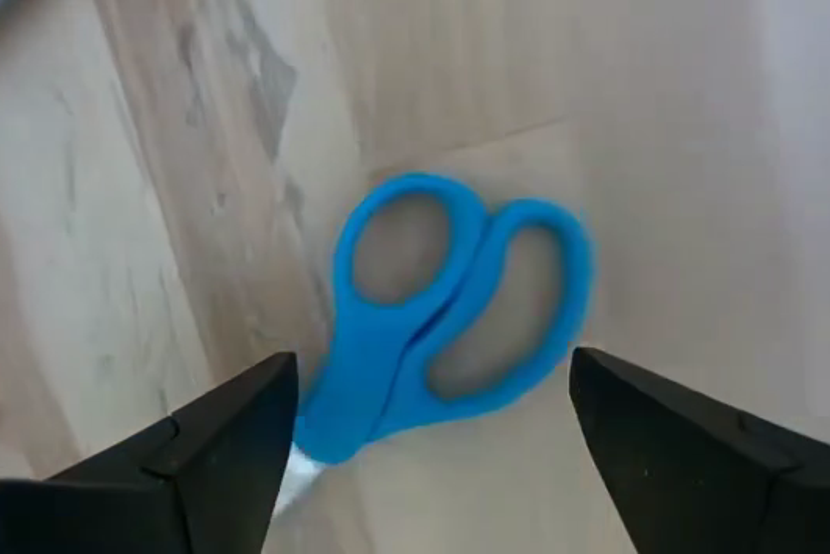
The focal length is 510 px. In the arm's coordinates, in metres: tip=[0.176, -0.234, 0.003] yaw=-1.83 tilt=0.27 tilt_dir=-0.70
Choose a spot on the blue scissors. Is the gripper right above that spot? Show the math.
Blue scissors: pixel (371, 399)
Where the gripper would land: (424, 357)
Offset right in the image ≈ -0.012 m
Offset up in the image ≈ -0.009 m
Image right, in the arm's axes = (cos(yaw), sin(yaw)) = (cos(-1.83), sin(-1.83)) = (-0.256, -0.967)
Image up, in the arm's axes = (-sin(yaw), cos(yaw)) = (0.967, -0.256)
Move = offset right * image right + offset up * image up = -0.012 * (-0.256, -0.967) + (-0.009) * (0.967, -0.256) = (-0.006, 0.014) m
Target = tip + move = (0.176, -0.234) + (-0.006, 0.014) = (0.170, -0.220) m
Distance to move = sqrt((-0.006)^2 + 0.014^2) = 0.015 m
Lined up (within 0.02 m)? 0.015 < 0.02, so yes
